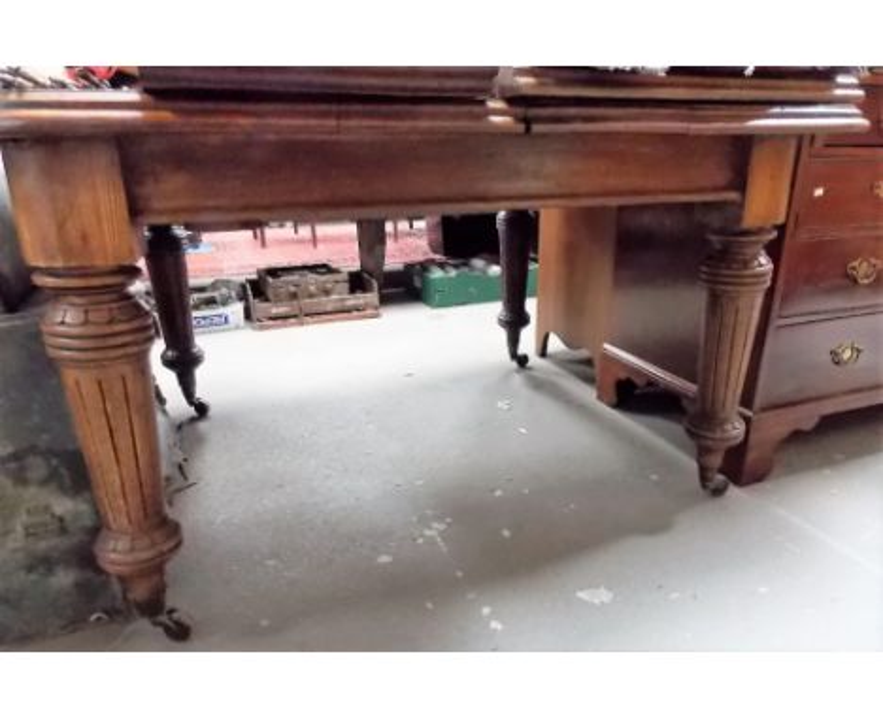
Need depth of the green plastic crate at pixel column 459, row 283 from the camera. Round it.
11 ft.
